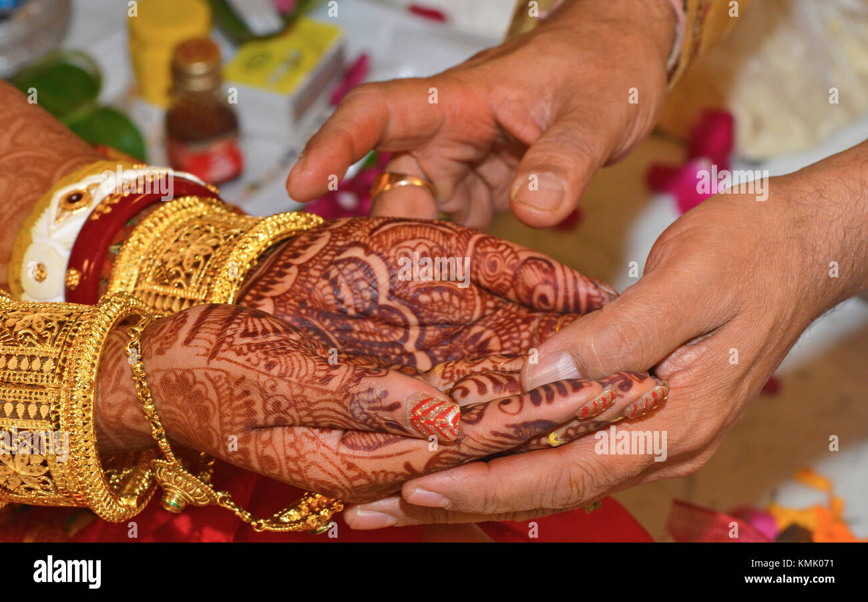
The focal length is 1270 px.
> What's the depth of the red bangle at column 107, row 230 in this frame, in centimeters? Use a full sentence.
In this image, the depth of the red bangle at column 107, row 230 is roughly 44.5 cm.
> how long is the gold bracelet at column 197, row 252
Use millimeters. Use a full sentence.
The actual length of the gold bracelet at column 197, row 252 is close to 78 mm.
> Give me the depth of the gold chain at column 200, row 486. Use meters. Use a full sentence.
The gold chain at column 200, row 486 appears at a camera distance of 0.411 m.
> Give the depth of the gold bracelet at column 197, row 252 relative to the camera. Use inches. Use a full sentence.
In this image, the depth of the gold bracelet at column 197, row 252 is roughly 17.5 in.
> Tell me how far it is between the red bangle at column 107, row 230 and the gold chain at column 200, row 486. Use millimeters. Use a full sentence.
The Euclidean distance from the red bangle at column 107, row 230 to the gold chain at column 200, row 486 measures 99 mm.
